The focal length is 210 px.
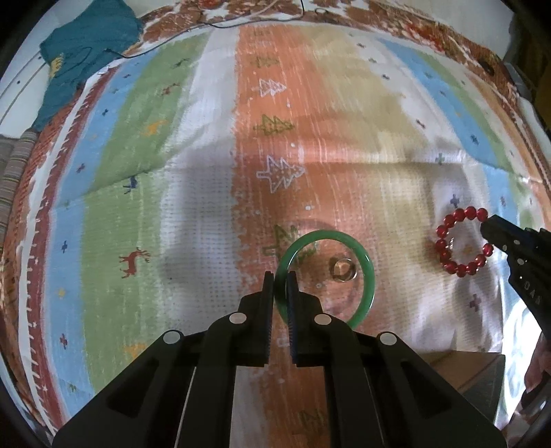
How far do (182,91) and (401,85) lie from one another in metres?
0.326

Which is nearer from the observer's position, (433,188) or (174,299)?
(174,299)

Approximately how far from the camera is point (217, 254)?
15.5cm

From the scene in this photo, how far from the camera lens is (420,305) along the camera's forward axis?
148 mm

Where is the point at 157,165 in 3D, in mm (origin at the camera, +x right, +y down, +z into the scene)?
(-121, -62, 180)

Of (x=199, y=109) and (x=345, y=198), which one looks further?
(x=199, y=109)

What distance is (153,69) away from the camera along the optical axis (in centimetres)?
25.0

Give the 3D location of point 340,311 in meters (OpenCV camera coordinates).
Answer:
(0.046, 0.063, 0.147)

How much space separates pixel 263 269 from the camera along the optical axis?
0.503ft

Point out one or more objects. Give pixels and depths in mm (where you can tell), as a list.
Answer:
- teal garment (82, 44)
- bracelet (458, 241)
- green bangle (365, 265)
- small clear ring (342, 268)
- metal jewelry tin (482, 379)
- striped cloth (206, 172): 176 mm

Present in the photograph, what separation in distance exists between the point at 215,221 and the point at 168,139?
116 mm

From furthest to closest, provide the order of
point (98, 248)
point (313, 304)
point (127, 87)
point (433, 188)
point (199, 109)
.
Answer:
point (127, 87)
point (199, 109)
point (433, 188)
point (98, 248)
point (313, 304)

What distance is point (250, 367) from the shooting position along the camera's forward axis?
126 mm

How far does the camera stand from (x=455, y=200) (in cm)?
17.5

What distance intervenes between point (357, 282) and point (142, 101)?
1.150ft

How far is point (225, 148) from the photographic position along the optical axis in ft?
0.609

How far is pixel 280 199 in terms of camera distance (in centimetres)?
17.2

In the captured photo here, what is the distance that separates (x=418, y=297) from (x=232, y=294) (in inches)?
6.16
